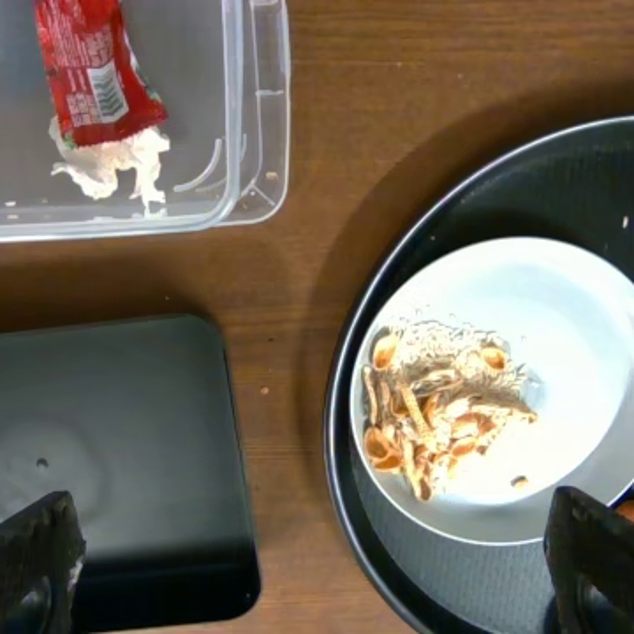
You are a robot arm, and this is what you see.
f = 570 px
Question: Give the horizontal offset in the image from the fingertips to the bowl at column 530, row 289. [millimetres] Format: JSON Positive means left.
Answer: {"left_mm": -124}

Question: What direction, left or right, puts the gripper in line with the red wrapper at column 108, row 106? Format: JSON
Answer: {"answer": "left"}

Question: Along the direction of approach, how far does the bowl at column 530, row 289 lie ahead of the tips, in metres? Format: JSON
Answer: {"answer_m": 0.24}

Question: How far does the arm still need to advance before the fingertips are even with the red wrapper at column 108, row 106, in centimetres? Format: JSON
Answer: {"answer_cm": 23}

